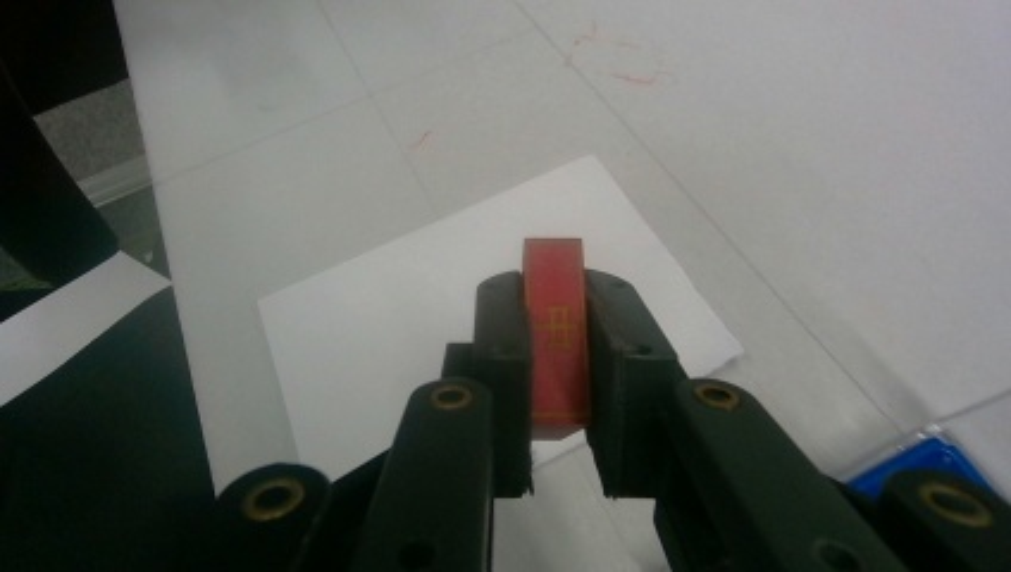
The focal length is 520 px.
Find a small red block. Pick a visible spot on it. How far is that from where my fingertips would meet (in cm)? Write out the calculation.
Where the fingertips would meet: pixel (545, 315), depth ≈ 11.2 cm
Small red block: pixel (556, 342), depth ≈ 9.0 cm
Forward = object depth - fingertip depth = 9.0 - 11.2 = -2.2 cm
Right of the fingertips ≈ 0.0 cm
Down from the fingertips ≈ 0.3 cm
Total distance = sqrt(forward^2 + right^2 + down^2) = sqrt((-2.2)^2 + 0.0^2 + 0.3^2) = 2.2 cm
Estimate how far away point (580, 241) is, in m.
0.10
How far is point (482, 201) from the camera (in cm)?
21.2
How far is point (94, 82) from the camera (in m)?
1.04
